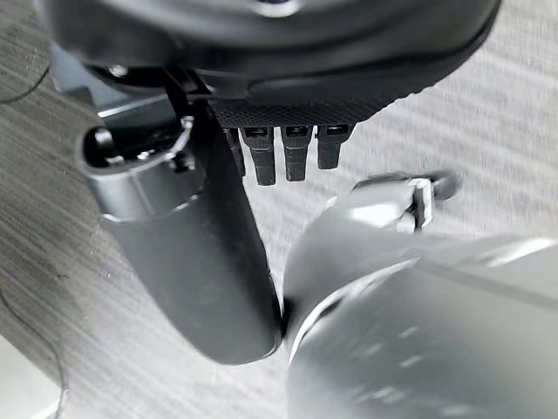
Along the viewing direction, how far away is the spot at pixel (151, 365), in mm? Roughly is fine. Number only.
Answer:
707
From the camera, how far is the spot at pixel (80, 228), in mm? Roughly is fine. Number only.
Answer:
763
At what distance from the camera does the spot at pixel (230, 271) appear, in mm? Roughly is fine. Number only.
Answer:
75
how far between the spot at pixel (484, 166) and the spot at pixel (151, 365)
I need it in mm. Roughly is fine. Number only.
Answer:
927
Camera distance of the spot at pixel (409, 376), in mm? Roughly is fine. Number only.
Answer:
91
Estimate, in the real 3D scene, the distance from the spot at pixel (80, 228) to the spot at pixel (409, 376). I need it in mm. Roughly is fine. Number only.
Answer:
915
